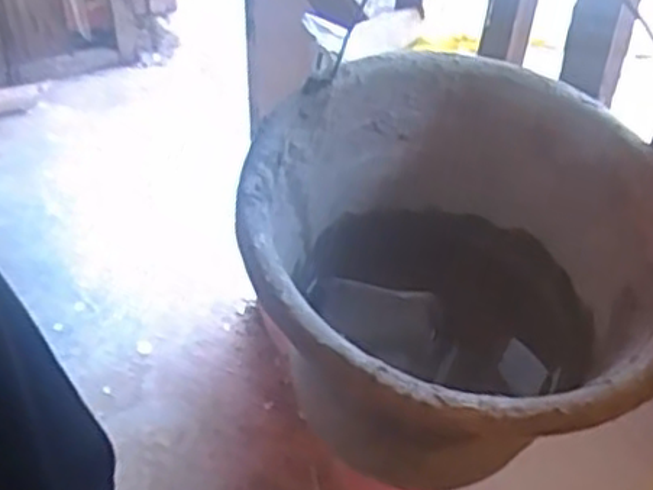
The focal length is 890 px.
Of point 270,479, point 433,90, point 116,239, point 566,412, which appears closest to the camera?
point 566,412

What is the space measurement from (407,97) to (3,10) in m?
1.645

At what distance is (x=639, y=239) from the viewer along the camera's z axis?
53.9 centimetres

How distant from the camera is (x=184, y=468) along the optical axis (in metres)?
1.554

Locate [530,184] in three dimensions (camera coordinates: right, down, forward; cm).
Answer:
(13.2, -3.9, 57.2)

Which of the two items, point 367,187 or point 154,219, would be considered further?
point 154,219

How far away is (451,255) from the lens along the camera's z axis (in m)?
0.612

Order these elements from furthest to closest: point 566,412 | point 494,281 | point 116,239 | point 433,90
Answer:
1. point 116,239
2. point 494,281
3. point 433,90
4. point 566,412

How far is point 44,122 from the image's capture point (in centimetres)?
205.2

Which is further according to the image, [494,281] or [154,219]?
[154,219]

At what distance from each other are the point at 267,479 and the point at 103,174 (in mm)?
859

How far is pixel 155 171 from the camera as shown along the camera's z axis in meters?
2.119

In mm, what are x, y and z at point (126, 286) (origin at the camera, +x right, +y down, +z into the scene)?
(-395, 82, 1794)

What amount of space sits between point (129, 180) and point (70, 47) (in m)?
0.348

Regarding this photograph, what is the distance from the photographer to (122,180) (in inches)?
81.45

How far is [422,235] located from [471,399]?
233 mm

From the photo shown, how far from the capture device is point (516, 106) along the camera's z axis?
548mm

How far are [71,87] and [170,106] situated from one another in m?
0.229

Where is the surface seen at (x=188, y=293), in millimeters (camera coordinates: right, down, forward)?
(-276, 98, 1812)

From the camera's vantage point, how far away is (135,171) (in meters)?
2.095

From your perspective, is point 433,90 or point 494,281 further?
point 494,281

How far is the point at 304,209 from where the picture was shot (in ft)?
1.753

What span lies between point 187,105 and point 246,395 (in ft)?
2.814
